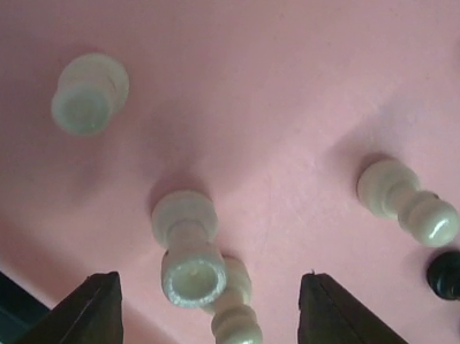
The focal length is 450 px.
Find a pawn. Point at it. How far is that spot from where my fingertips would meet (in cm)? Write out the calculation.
Where the fingertips would meet: at (212, 301), depth ≈ 9.5 cm
Pawn: at (389, 188), depth ≈ 11.8 cm
Forward = object depth - fingertip depth = 11.8 - 9.5 = 2.3 cm
Right of the fingertips ≈ 4.6 cm
Down from the fingertips ≈ -2.2 cm
Distance = √(forward² + right² + down²) = √(2.3² + 4.6² + (-2.2)²) = 5.6 cm
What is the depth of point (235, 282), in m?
0.120
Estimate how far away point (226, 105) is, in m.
0.114
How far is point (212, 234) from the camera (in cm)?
12.0
